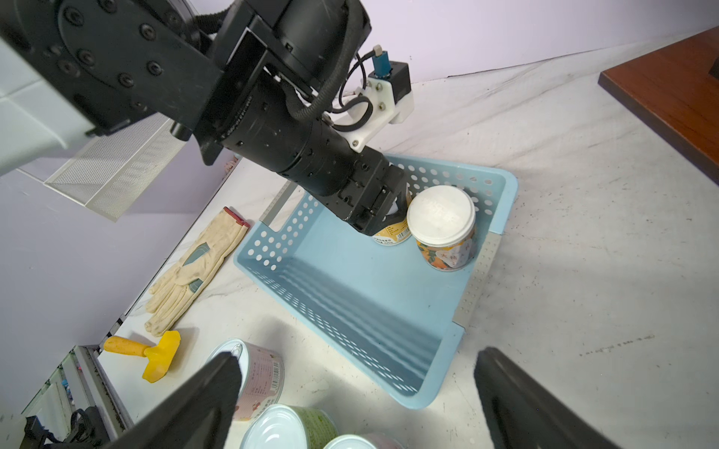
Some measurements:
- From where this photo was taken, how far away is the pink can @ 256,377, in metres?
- Around 0.281 m
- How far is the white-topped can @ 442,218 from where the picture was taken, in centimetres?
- Around 25.0 cm
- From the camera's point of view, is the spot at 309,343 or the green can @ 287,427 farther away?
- The spot at 309,343
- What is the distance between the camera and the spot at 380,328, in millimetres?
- Around 295 mm
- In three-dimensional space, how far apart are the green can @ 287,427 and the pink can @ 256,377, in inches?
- Around 3.0 in
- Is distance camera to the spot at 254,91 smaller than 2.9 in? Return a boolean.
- False
